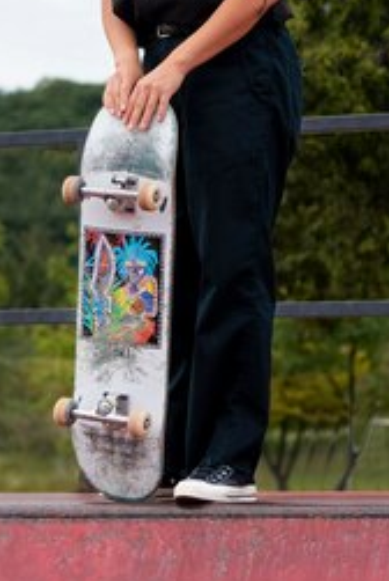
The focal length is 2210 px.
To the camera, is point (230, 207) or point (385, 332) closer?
point (230, 207)

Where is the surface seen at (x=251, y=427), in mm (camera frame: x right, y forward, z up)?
(137, 5384, -330)

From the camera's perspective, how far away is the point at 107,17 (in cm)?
551

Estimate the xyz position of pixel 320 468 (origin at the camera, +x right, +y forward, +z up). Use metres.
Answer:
(3.94, 69.39, -5.55)

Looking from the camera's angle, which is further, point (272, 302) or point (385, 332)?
point (385, 332)

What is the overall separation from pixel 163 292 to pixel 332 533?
2.34 ft

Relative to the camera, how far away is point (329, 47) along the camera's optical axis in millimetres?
21389

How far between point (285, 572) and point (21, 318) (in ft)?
6.18

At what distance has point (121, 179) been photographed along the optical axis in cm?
531

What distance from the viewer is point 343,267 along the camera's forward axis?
22463 mm

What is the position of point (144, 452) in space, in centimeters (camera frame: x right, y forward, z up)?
(-12, 544, -40)

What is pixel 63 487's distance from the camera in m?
66.8

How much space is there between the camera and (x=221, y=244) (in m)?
5.26

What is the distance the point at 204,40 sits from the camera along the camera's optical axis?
16.9ft

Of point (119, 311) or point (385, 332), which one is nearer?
point (119, 311)

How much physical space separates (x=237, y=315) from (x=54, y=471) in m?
72.0

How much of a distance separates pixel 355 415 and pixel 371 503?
57.0 metres

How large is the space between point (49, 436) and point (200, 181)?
241 feet

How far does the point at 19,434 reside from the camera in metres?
78.9

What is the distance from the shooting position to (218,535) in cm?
518

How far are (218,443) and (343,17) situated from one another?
16.8m
